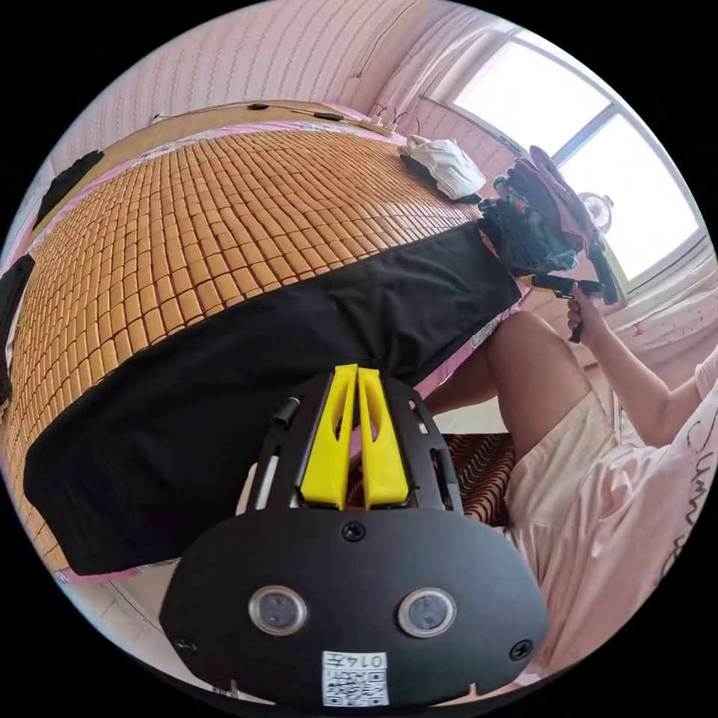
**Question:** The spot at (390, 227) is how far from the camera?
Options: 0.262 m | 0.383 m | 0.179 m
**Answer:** 0.383 m

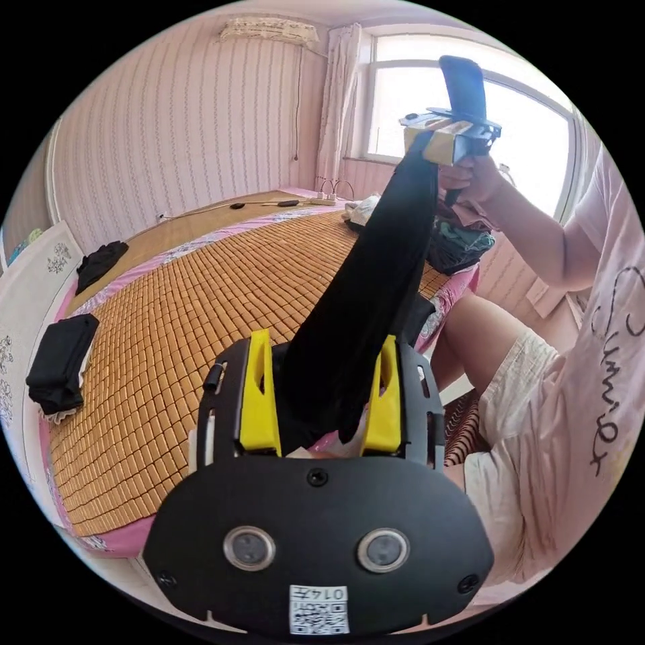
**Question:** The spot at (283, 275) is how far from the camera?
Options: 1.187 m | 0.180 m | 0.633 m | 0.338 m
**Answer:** 0.633 m

